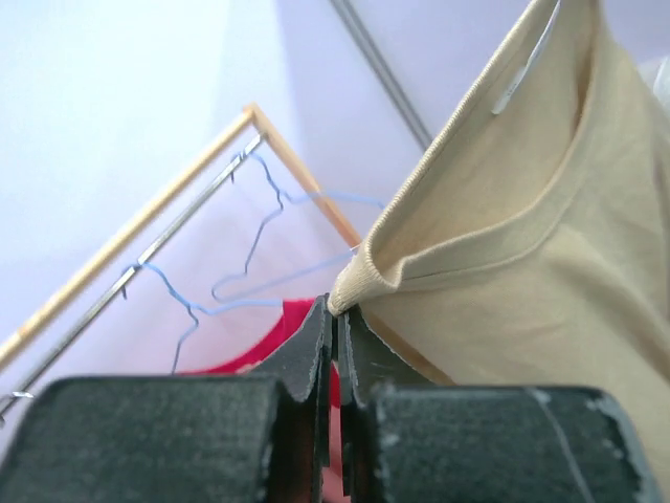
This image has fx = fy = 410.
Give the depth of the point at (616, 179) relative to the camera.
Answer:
The depth is 22.7 cm.
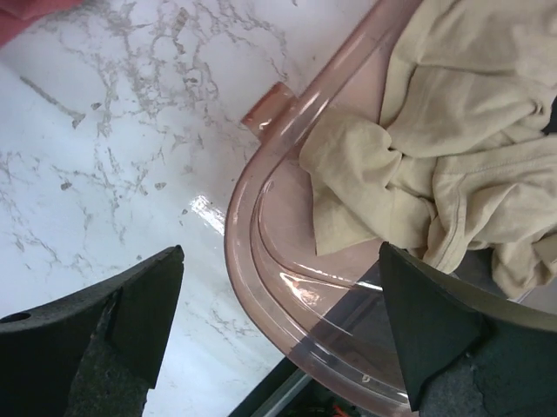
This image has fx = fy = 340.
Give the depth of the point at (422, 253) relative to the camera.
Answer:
The depth is 34.6 cm.
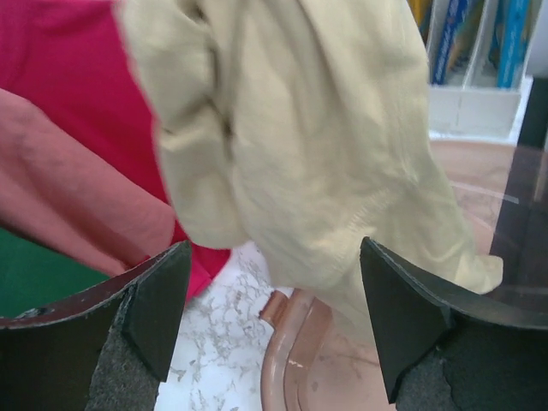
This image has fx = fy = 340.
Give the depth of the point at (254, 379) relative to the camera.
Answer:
The depth is 42.6 cm.
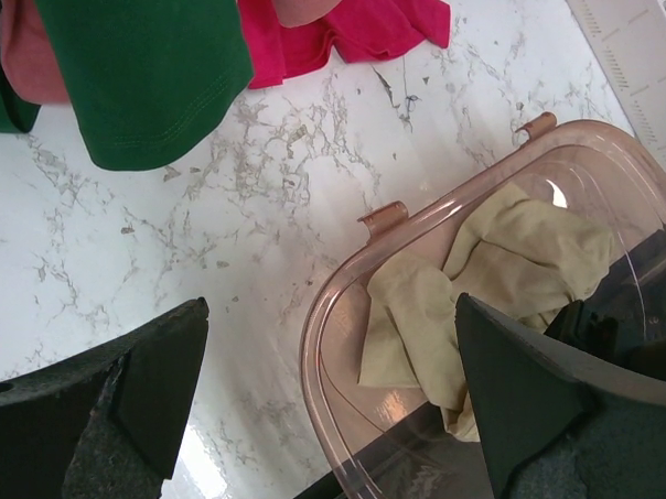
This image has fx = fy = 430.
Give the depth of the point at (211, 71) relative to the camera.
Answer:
The depth is 20.3 cm.
